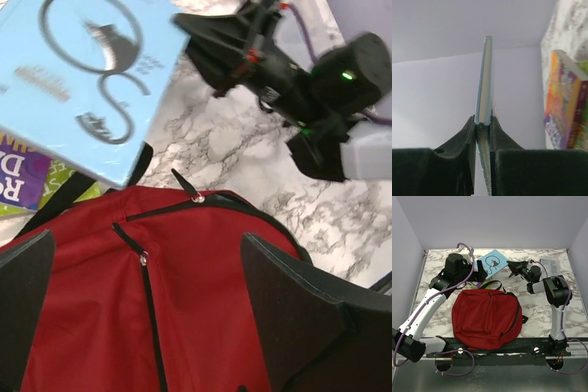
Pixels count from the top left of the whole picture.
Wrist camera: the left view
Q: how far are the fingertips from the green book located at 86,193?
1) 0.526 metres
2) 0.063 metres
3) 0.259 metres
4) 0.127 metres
3
